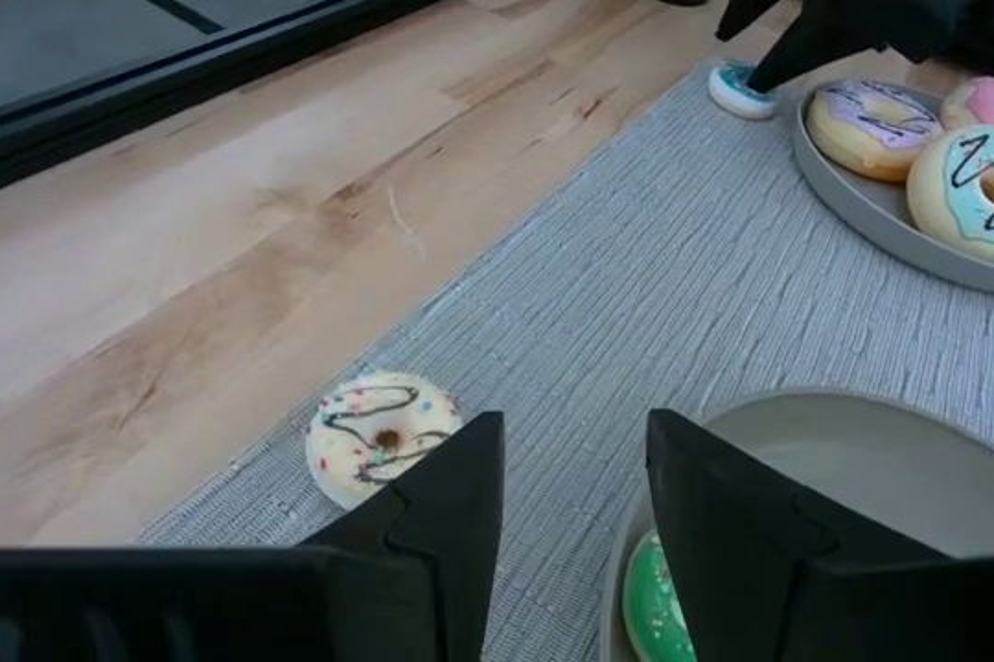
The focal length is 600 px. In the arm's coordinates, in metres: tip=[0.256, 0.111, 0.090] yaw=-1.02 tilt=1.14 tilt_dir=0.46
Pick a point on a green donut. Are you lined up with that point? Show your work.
Green donut: pixel (658, 598)
Going straight down, the gripper lands at: (501, 620)
Gap right in the picture ≈ 0.038 m
Gap up in the picture ≈ -0.001 m
Picture right, in the arm's axes = (cos(yaw), sin(yaw)) = (cos(-1.02), sin(-1.02)) = (0.523, -0.852)
Picture up, in the arm's axes = (-sin(yaw), cos(yaw)) = (0.852, 0.523)
Move = gap right * picture right + gap up * picture up = 0.038 * (0.523, -0.852) + (-0.001) * (0.852, 0.523) = (0.019, -0.033) m
New position = tip + move = (0.256, 0.111) + (0.019, -0.033) = (0.275, 0.078) m
Length of the move = sqrt(0.019^2 + (-0.033)^2) = 0.038 m
Lined up (within 0.02 m)? 0.038 >= 0.02, so no
